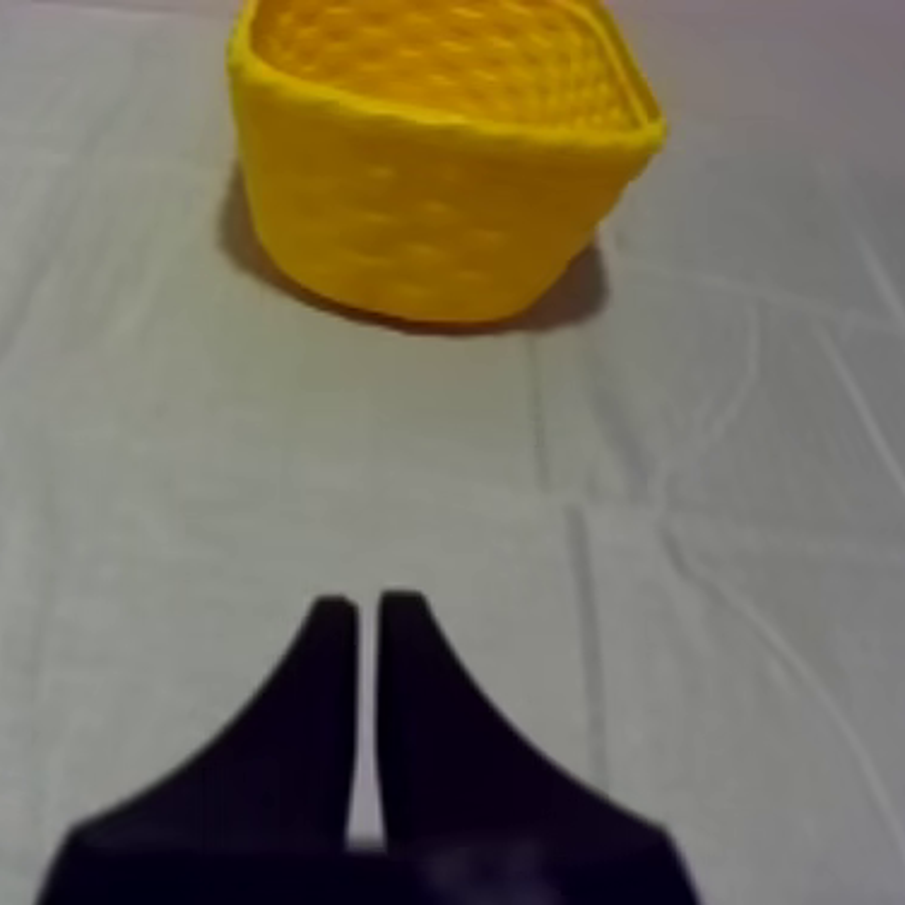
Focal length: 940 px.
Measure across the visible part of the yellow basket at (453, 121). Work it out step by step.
Actual span ≈ 15.9 cm
Opposite edges: (241, 161), (648, 161)
Apparent span = 648 − 241 = 407 px
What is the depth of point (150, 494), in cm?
31.4
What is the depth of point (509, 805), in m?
0.08
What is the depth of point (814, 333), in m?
0.46
